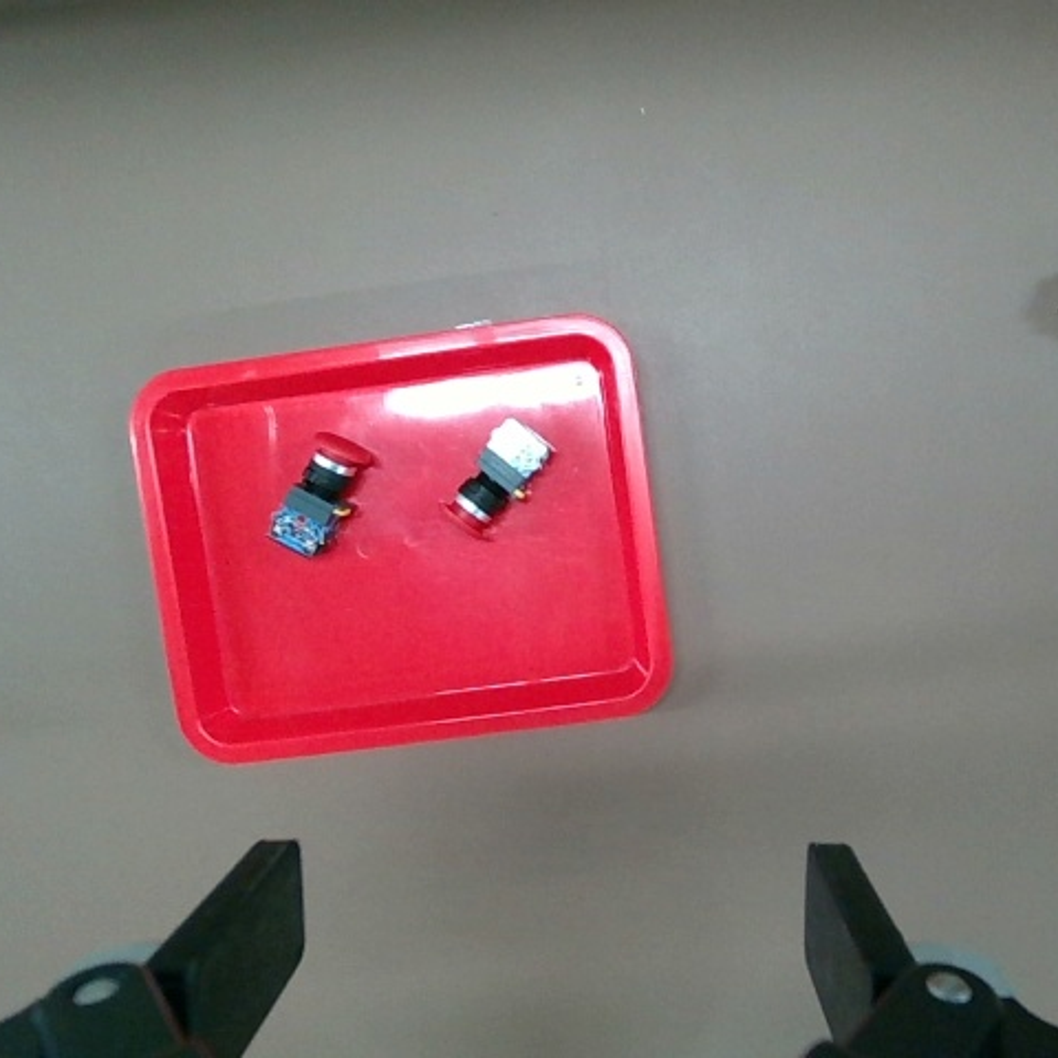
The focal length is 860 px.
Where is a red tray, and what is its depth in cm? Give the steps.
Pixel: (452, 640)
Edge pixels: (153, 574), (653, 507)
Apparent size = √((653 - 153)² + (574 - 507)²) = 504 px
True size ≈ 33.1 cm
Depth = focal length × true size / apparent size = 860 × 33.1 / 504 = 56.5 cm
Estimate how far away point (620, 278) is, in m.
0.569
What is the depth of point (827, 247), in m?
0.566
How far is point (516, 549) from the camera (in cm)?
58.0
